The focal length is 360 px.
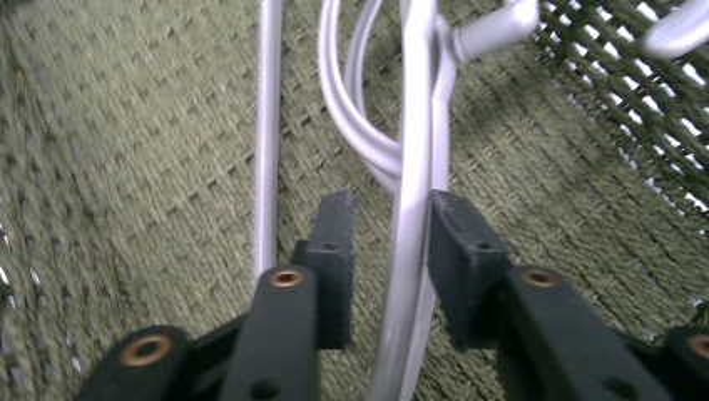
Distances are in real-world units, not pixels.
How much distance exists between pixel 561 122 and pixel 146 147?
0.741ft

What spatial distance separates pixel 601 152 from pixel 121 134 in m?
0.26

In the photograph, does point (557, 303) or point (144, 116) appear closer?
point (557, 303)

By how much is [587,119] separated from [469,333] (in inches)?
6.32

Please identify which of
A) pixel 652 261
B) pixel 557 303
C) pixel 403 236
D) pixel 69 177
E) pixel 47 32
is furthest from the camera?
pixel 47 32

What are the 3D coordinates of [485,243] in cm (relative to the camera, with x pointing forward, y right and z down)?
(7.7, 2.8, 0.9)

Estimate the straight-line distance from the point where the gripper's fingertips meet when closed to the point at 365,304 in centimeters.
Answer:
7.8

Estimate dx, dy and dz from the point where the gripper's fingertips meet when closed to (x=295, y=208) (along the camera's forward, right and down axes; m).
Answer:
(0.076, -0.041, -0.003)

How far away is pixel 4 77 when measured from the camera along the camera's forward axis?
200 mm

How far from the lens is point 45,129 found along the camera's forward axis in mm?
208

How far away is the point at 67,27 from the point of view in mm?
226

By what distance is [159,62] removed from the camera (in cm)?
21.6

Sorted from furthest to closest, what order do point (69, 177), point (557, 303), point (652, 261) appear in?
point (69, 177), point (652, 261), point (557, 303)

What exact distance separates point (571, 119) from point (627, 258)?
0.07 meters

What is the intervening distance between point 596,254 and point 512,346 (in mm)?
133

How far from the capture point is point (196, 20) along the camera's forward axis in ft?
0.72

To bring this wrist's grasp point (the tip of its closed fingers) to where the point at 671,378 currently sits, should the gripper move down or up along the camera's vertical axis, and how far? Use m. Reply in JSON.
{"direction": "down", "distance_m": 0.021}

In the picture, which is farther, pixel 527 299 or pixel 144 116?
pixel 144 116

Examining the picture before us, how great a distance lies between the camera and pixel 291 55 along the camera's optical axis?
0.21 m

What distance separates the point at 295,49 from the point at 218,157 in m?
0.08

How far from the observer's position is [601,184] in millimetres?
178

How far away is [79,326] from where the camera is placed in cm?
16.2

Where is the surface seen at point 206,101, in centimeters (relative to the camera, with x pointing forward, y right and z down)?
(20.7, -8.5, -5.7)

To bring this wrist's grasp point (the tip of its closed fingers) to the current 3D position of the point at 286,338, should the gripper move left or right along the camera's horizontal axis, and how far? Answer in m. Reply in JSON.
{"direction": "left", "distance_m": 0.020}

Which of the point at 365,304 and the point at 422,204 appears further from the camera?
the point at 365,304

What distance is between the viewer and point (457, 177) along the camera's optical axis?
0.610ft

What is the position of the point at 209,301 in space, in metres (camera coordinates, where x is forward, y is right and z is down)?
(0.184, -0.074, 0.051)
